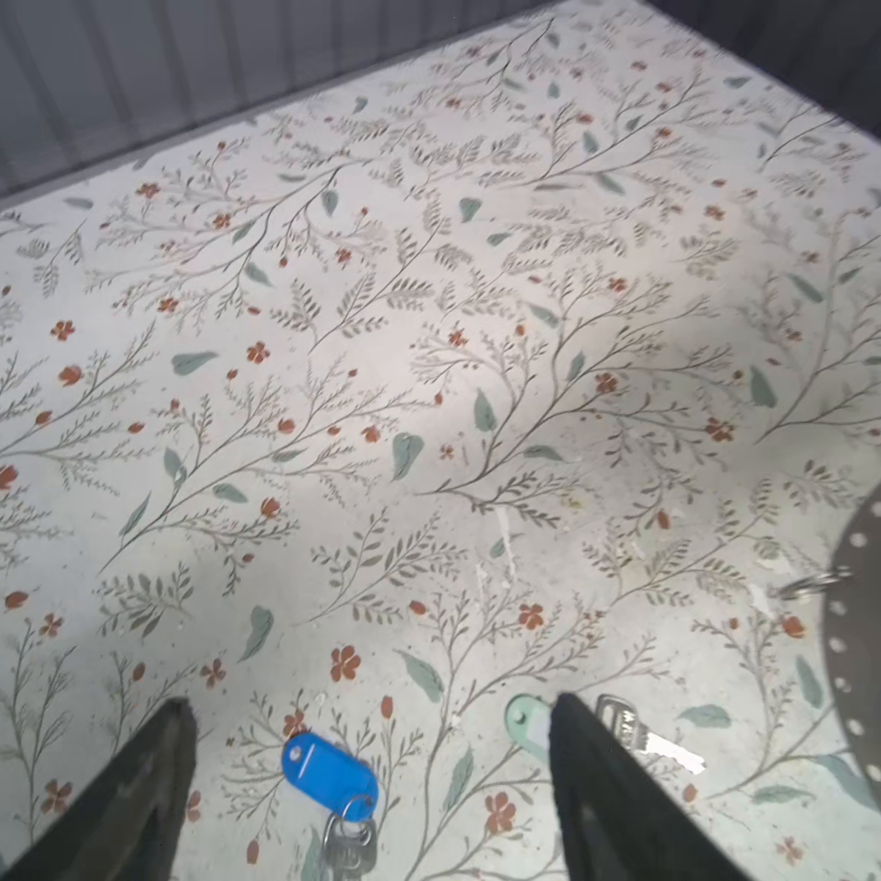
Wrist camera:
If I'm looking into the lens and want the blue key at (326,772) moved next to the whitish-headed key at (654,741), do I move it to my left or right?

Left.

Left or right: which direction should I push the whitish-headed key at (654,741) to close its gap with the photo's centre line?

Left.

